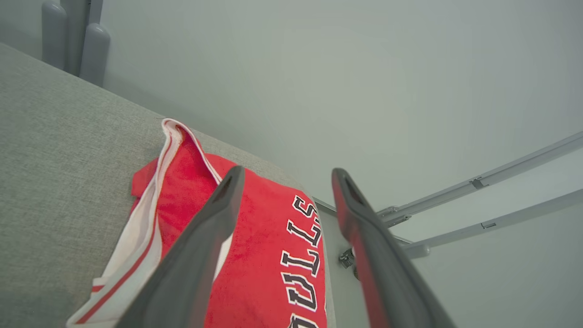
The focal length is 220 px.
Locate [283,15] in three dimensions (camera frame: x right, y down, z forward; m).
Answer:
(-0.010, -0.244, 0.372)

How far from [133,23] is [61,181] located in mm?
357

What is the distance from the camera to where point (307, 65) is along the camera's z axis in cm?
44.2

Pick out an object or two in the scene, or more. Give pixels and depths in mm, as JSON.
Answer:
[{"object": "garment", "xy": [263, 255], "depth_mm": 196}]

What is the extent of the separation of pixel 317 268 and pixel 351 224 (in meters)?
0.18

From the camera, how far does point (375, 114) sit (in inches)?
20.96

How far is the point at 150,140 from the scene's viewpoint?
0.22 metres

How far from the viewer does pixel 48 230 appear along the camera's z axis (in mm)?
133

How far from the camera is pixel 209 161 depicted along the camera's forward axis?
207 mm

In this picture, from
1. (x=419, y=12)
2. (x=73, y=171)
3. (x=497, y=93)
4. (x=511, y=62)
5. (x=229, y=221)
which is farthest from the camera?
(x=497, y=93)

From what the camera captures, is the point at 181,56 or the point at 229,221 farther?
the point at 181,56

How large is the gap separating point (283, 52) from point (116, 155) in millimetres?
336

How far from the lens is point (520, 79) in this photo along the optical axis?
0.44m

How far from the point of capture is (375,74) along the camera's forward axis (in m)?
0.45

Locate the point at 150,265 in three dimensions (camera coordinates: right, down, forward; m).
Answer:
(-0.091, 0.069, 0.143)

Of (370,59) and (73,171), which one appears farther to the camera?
(370,59)

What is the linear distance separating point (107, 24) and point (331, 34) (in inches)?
15.54

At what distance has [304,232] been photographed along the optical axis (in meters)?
0.25
